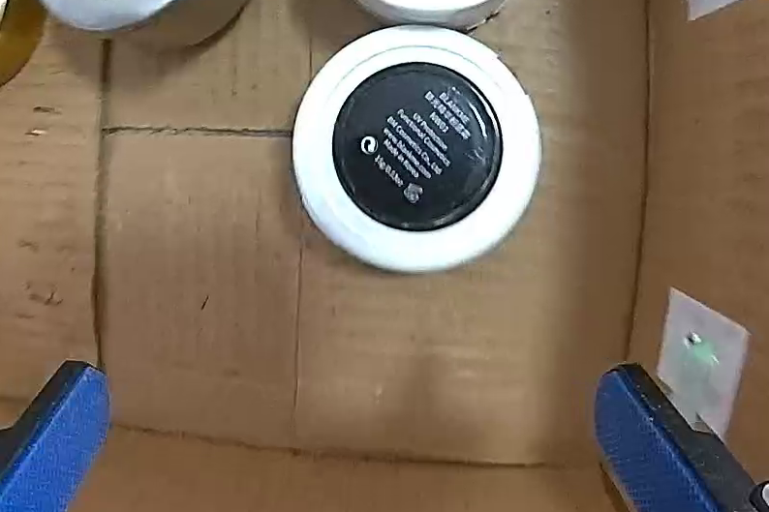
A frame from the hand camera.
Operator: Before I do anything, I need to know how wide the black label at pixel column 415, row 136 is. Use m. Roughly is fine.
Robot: About 0.05m.
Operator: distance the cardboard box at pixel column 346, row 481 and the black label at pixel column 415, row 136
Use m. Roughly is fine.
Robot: They're about 0.13m apart.
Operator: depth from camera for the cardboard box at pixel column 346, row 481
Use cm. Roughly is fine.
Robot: The depth is 20cm.
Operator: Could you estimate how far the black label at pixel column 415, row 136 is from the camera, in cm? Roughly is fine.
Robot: Roughly 16cm.
